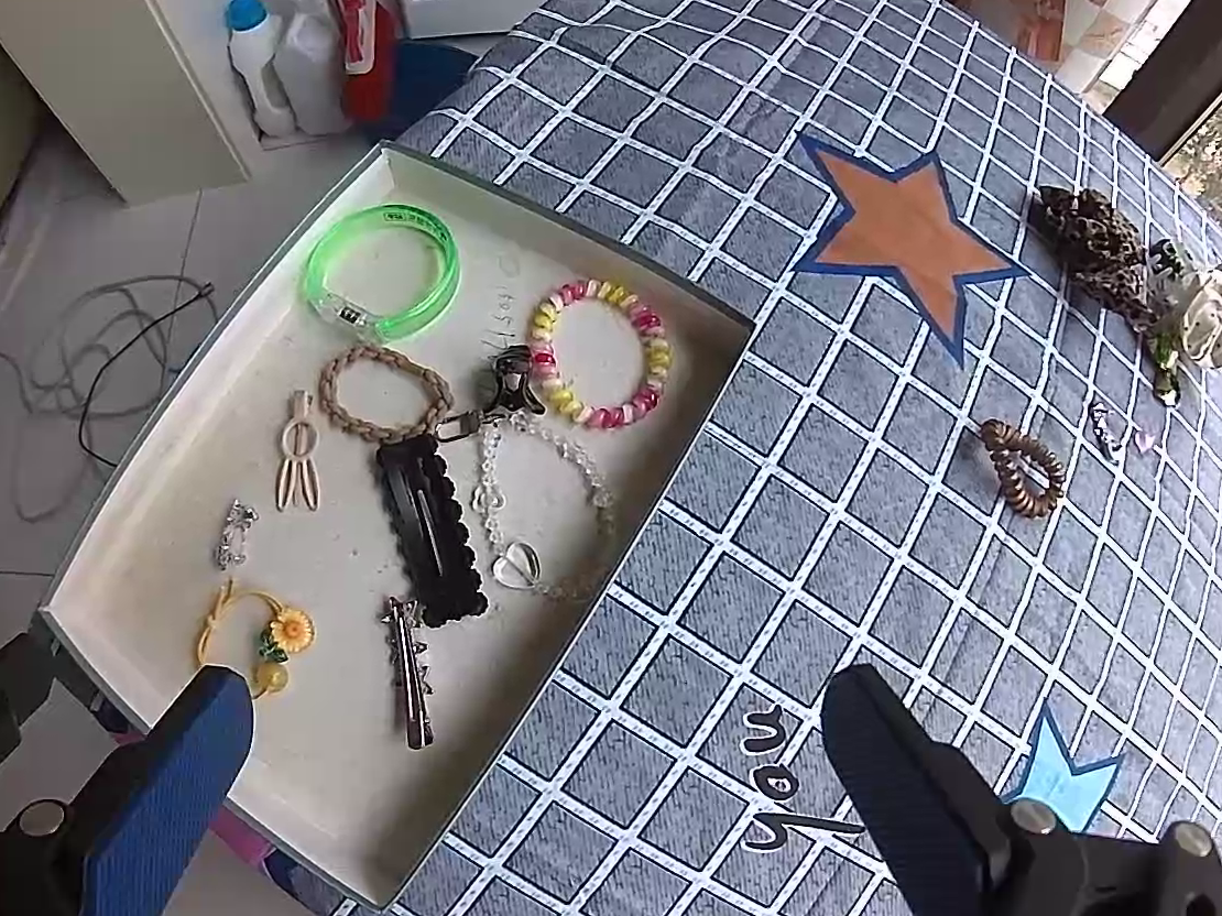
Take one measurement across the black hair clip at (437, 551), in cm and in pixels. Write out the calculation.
True span ≈ 7.9 cm
Edge pixels: (403, 441), (458, 619)
Span in pixels = √((458 - 403)² + (619 - 441)²) = 186 px
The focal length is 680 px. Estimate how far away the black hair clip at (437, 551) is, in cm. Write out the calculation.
Depth = focal length × true span / span in pixels = 680 × 7.9 / 186 = 28.9 cm
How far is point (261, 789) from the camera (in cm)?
25.9
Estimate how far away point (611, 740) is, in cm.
26.9
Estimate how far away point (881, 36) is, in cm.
37.6
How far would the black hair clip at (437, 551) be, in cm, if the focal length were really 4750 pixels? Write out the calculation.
Depth = focal length × true span / span in pixels = 4750 × 7.9 / 186 = 201.7 cm
